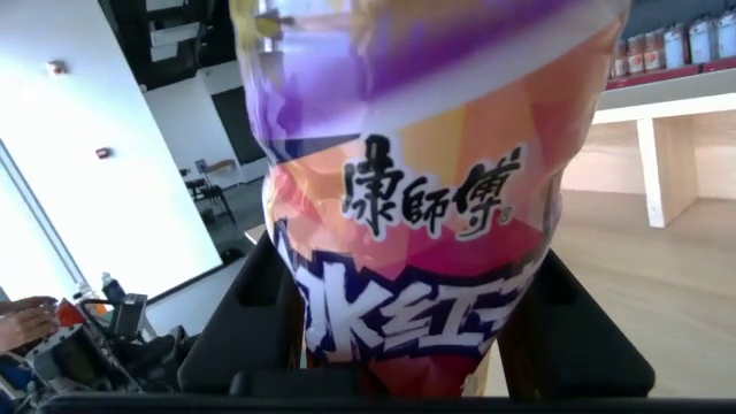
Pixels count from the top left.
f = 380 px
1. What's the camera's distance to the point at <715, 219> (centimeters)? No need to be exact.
41
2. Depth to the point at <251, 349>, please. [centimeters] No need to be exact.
7
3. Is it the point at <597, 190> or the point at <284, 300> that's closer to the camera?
point at <284, 300>
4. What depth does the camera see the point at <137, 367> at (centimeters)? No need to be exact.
45
